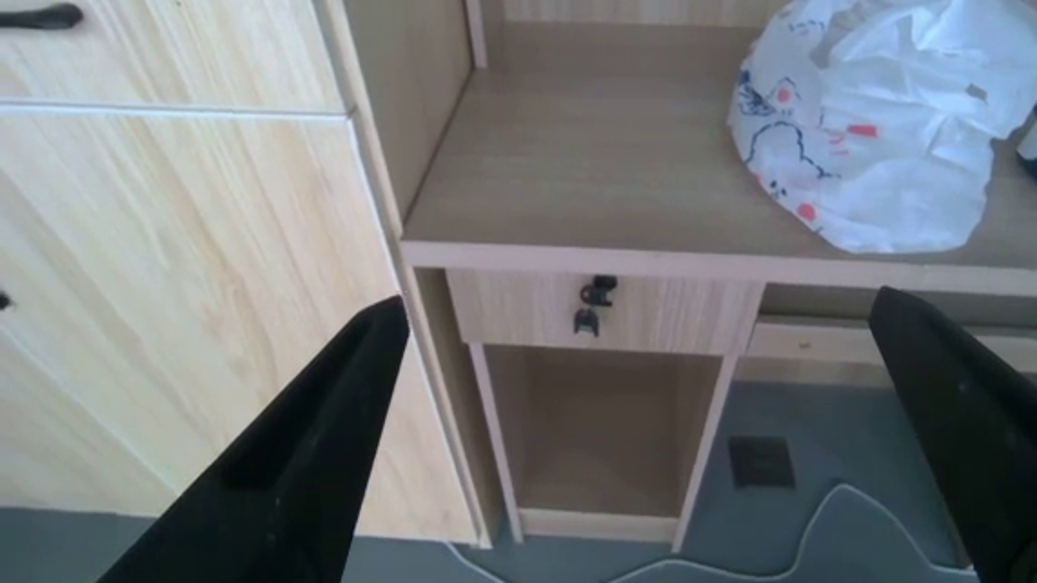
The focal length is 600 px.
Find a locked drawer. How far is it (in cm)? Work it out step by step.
Location: (567, 309)
Opposite edges: (455, 305), (754, 319)
Apparent span = √((754 - 455)² + (319 - 305)²) = 299 px
Physical span ≈ 27.2 cm
Distance = focal length × physical span / apparent span = 600 × 27.2 / 299 = 54.6 cm
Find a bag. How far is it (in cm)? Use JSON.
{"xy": [881, 88], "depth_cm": 40.8}
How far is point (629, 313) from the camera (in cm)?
54.4
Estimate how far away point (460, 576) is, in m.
0.956
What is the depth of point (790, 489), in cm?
106.0
